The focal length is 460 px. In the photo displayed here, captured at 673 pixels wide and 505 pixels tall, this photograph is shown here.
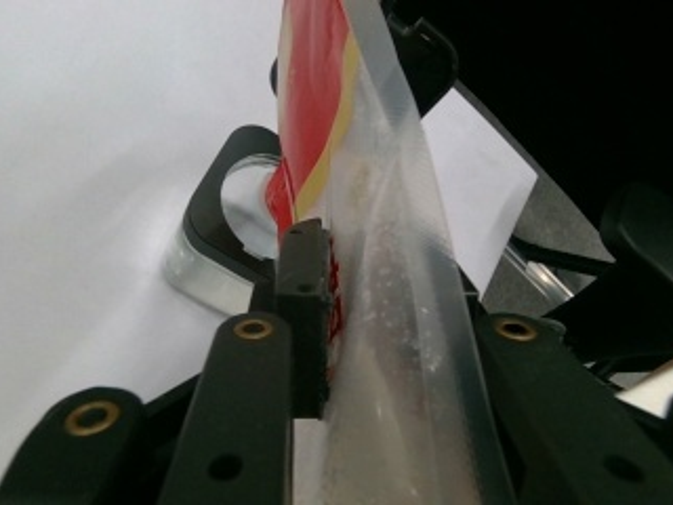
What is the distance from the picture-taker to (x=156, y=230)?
0.270 metres

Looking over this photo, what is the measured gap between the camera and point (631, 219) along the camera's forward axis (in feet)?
1.174

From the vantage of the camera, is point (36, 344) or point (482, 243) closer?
point (36, 344)

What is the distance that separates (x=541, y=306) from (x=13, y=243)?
1.402 m

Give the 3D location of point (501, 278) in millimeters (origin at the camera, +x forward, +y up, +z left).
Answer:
(1353, -76, -476)

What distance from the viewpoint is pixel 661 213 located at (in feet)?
1.225

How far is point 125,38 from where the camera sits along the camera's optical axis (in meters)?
0.300

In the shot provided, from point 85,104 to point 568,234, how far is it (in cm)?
154.7

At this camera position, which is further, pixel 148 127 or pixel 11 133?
pixel 148 127

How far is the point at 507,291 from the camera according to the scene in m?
1.348

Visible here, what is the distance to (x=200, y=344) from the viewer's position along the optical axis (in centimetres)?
26.3

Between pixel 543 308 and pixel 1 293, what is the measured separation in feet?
4.639

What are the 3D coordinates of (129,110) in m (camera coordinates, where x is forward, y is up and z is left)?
(0.286, 0.092, 0.134)

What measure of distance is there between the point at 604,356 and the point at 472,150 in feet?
0.733

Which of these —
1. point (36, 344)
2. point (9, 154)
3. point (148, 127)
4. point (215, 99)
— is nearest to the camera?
point (36, 344)

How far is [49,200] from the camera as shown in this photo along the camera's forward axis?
0.247m

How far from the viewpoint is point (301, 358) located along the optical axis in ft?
0.276
